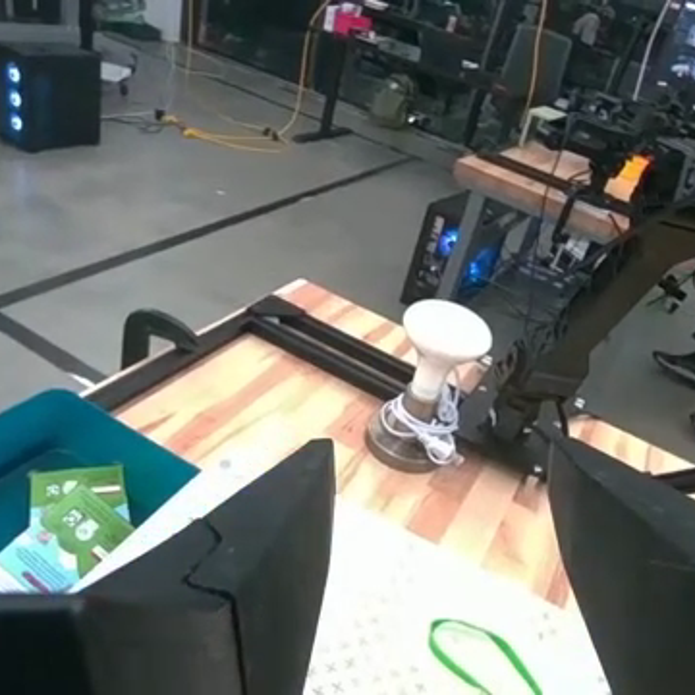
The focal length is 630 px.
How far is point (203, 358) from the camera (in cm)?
77.3
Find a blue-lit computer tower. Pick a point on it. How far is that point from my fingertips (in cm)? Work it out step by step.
Where the fingertips would meet: pixel (450, 462), depth ≈ 11.0 cm
Blue-lit computer tower: pixel (47, 76), depth ≈ 332.3 cm
Forward = object depth - fingertip depth = 332.3 - 11.0 = 321.3 cm
Right of the fingertips ≈ -186.3 cm
Down from the fingertips ≈ -150.8 cm
Distance = √(forward² + right² + down²) = √(321.3² + (-186.3)² + (-150.8)²) = 400.9 cm
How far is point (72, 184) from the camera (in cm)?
319.6
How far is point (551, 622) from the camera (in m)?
0.401
